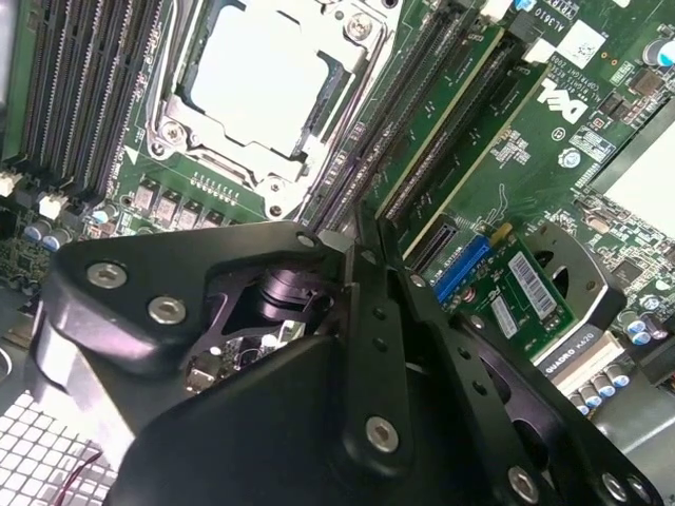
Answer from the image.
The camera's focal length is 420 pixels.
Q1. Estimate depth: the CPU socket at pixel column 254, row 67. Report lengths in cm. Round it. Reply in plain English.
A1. The distance between the lens and the CPU socket at pixel column 254, row 67 is 15 cm.

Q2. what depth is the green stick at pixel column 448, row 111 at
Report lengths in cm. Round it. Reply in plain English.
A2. Relative to the camera, the green stick at pixel column 448, row 111 sits at a depth of 14 cm.

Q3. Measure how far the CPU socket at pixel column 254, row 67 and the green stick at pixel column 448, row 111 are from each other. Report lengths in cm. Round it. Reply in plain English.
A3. In the real scene, the CPU socket at pixel column 254, row 67 and the green stick at pixel column 448, row 111 are separated by 7 cm, point to point.

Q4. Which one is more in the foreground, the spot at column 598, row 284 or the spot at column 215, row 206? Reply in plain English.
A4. Of the spot at column 598, row 284 and the spot at column 215, row 206, the lower depth value goes to the spot at column 598, row 284.

